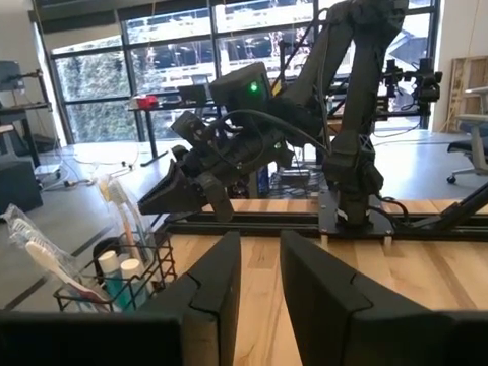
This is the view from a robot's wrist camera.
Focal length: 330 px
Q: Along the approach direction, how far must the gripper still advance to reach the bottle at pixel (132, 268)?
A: ~230 millimeters.
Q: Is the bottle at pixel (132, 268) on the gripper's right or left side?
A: Left.
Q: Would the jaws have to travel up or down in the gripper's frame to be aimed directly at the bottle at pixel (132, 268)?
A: Down.
